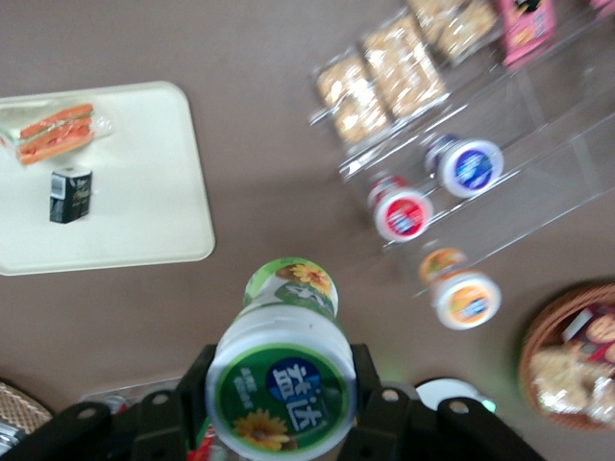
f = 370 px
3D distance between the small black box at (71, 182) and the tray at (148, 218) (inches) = 4.4
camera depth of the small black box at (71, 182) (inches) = 20.0
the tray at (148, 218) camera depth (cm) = 57.4
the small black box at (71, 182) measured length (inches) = 3.1
